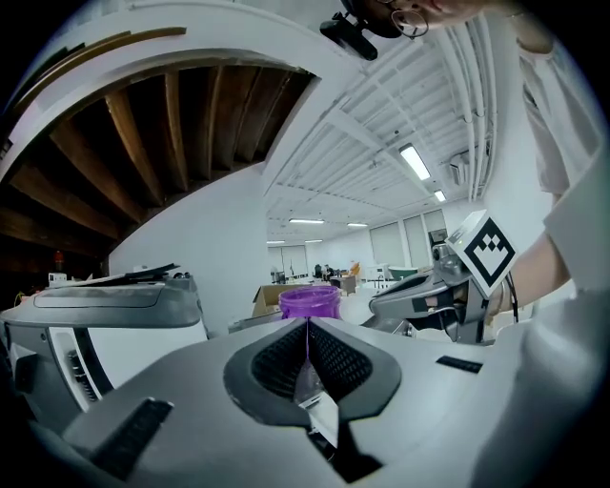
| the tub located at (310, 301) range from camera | 30.8 centimeters |
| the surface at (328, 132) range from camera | 154.4 centimeters |
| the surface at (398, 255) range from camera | 485.7 centimeters |
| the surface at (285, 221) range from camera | 429.2 centimeters |
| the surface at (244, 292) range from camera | 153.9 centimeters |
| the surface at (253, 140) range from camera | 128.6 centimeters |
